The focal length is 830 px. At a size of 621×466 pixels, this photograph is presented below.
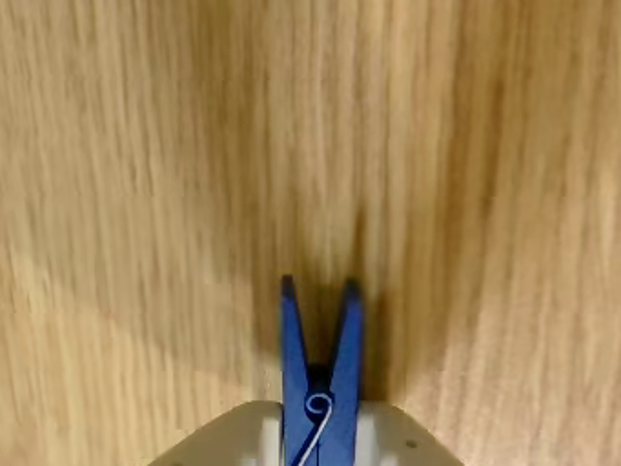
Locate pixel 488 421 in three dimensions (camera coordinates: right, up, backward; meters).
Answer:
(0.027, -0.028, -0.119)

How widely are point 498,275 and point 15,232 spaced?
0.069 meters

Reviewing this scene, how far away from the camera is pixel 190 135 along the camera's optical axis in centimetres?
10.9

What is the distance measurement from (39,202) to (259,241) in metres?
0.032

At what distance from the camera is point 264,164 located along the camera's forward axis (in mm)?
109

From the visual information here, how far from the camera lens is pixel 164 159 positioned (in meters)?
0.111

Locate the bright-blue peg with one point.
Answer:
(315, 392)

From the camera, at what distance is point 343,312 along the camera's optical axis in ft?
0.371

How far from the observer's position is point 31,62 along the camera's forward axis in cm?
10.7

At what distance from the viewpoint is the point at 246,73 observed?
10.5 centimetres

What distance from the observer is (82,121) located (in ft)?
0.359

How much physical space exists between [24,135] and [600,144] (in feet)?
0.257

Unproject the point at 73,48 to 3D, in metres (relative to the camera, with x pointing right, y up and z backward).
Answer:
(-0.031, 0.025, -0.106)

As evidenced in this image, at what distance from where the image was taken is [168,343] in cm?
12.1
